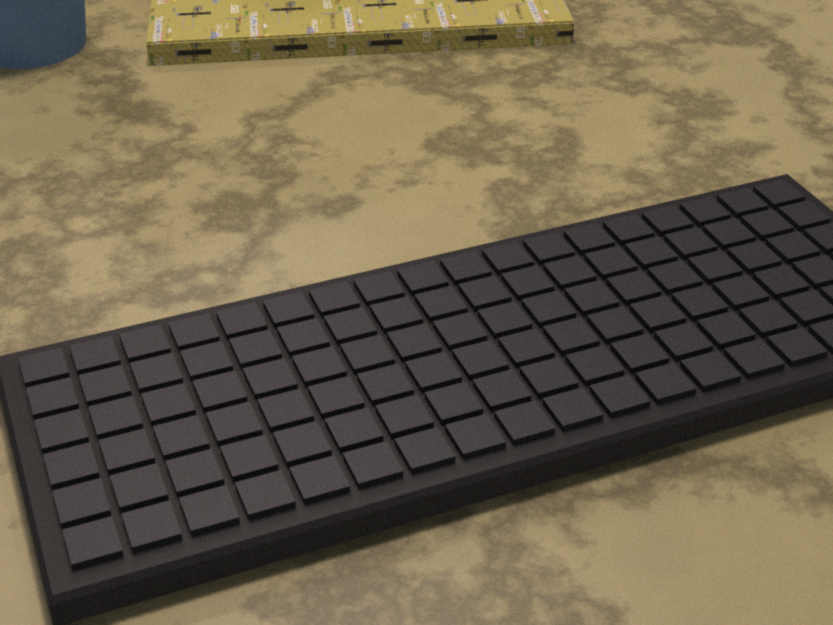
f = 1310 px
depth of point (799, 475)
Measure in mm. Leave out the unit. 464
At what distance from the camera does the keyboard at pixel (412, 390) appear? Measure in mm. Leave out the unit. 476
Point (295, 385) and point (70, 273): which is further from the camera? point (70, 273)
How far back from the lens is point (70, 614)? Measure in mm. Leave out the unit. 407
